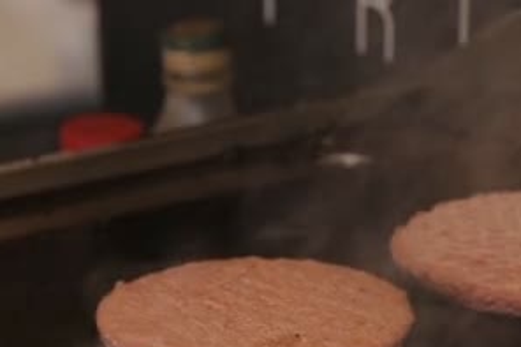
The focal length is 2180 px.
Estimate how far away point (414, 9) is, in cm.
110.8
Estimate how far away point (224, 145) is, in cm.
98.2
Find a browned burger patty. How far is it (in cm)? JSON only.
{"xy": [252, 321], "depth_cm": 85.1}
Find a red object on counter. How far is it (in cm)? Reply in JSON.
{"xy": [99, 131], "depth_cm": 108.4}
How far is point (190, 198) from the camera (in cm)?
95.3
